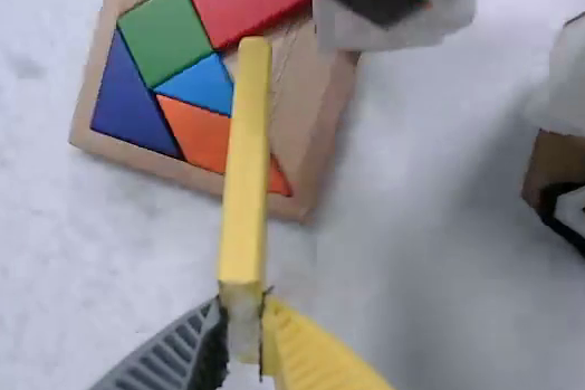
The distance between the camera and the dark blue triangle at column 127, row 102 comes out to 240 millimetres.
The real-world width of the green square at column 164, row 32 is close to 36 millimetres.
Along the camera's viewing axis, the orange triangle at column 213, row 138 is 232 millimetres out.
